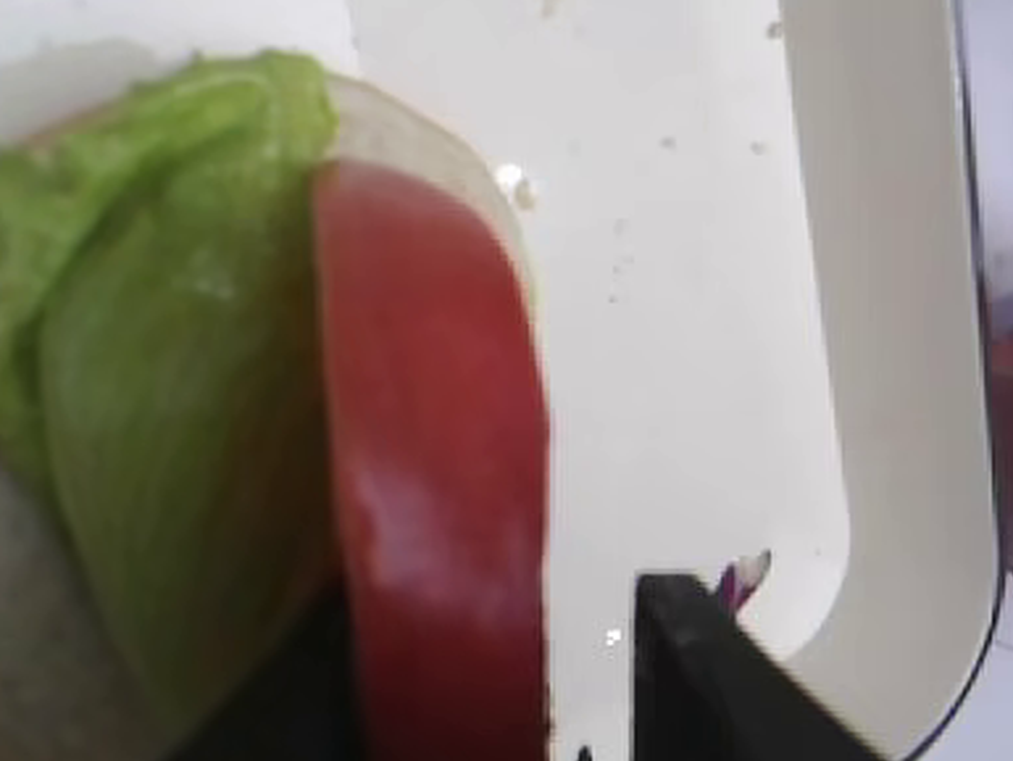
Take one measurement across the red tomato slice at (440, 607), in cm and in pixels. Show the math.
Real size ≈ 1.4 cm
Edge pixels: (354, 614), (543, 599)
Apparent size = sqrt((543 - 354)^2 + (614 - 599)^2) = 190 px
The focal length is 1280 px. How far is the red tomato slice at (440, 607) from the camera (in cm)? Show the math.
Depth = focal length * real size / apparent size = 1280 * 1.4 / 190 = 9.4 cm
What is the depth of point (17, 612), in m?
0.131
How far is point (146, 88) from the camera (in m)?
0.135
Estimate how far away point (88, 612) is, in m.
0.134
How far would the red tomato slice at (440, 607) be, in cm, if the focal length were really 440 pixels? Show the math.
Depth = focal length * real size / apparent size = 440 * 1.4 / 190 = 3.2 cm
